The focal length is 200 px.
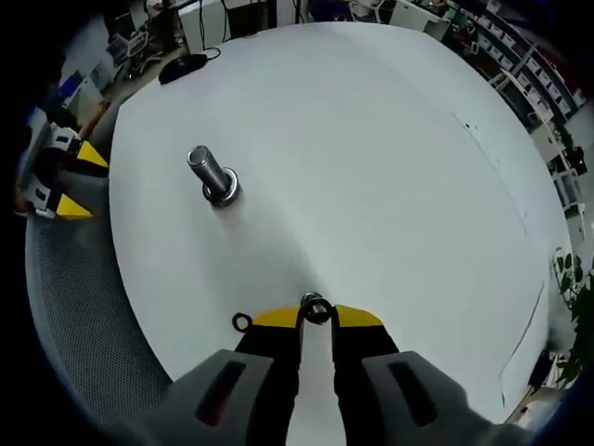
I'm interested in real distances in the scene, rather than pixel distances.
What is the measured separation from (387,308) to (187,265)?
0.640 ft

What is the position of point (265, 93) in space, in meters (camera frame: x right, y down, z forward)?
(-0.058, -0.178, 0.224)

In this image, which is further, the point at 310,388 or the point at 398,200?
the point at 398,200

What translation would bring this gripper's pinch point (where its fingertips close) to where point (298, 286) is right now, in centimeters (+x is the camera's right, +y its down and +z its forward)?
(-1.9, 0.0, 3.5)

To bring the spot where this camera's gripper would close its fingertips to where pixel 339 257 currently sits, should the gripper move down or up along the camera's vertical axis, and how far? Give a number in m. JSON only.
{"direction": "up", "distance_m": 0.024}

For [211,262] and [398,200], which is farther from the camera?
[398,200]

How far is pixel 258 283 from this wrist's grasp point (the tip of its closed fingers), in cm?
6.4

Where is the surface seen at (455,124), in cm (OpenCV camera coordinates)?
(25.7, -17.0, 23.8)

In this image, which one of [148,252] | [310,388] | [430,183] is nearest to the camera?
[310,388]

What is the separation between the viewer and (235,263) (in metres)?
0.164

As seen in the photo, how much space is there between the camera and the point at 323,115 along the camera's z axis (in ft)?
0.704

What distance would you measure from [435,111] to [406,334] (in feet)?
1.089

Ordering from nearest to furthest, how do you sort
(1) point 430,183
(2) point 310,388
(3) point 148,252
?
1. (2) point 310,388
2. (3) point 148,252
3. (1) point 430,183

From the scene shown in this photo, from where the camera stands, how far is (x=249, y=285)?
0.160 m

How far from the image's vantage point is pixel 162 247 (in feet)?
0.533

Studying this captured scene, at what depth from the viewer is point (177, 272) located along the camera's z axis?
0.517 feet

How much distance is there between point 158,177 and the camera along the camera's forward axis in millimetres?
183

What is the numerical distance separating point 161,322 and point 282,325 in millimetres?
165

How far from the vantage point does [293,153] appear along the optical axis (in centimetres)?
19.7

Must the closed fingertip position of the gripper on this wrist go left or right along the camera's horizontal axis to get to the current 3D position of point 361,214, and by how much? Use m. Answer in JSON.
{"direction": "right", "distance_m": 0.040}

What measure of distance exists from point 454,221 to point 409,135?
125 millimetres

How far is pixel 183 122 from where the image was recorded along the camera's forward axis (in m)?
0.207

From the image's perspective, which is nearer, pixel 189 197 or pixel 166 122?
pixel 189 197

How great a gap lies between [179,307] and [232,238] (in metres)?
0.091

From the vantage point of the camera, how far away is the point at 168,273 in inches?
6.15

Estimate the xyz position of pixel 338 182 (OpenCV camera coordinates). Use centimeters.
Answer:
(3.0, -3.9, 19.0)

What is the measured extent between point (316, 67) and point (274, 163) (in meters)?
0.209
